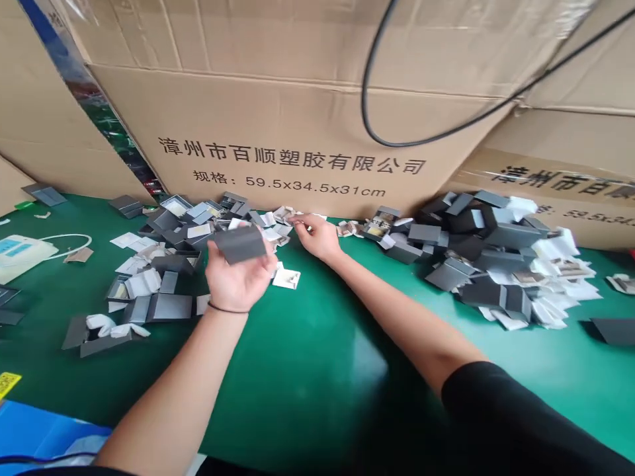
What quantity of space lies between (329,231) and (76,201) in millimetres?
630

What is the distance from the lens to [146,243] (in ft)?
1.257

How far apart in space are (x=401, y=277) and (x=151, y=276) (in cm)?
43.2

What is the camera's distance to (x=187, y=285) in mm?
311

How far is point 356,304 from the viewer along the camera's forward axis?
0.345m

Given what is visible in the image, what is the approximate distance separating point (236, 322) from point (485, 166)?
50.9 centimetres

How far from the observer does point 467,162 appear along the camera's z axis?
393 millimetres

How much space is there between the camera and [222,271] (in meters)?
0.256

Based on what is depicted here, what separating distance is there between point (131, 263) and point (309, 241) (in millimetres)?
321

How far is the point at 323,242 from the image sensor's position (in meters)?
0.360

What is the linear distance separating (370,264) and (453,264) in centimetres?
14.3

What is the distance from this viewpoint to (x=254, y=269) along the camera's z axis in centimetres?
28.6

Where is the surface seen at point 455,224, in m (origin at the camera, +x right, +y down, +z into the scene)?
(0.263, -0.035, 0.436)

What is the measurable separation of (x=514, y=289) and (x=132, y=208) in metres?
0.749

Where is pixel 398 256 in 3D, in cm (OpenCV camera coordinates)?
(16.0, 4.8, 44.0)

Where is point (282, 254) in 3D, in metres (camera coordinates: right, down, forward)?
(-0.072, 0.044, 0.419)

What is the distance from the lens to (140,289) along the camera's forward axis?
28.8 centimetres

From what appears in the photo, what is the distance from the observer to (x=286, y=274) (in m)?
0.370
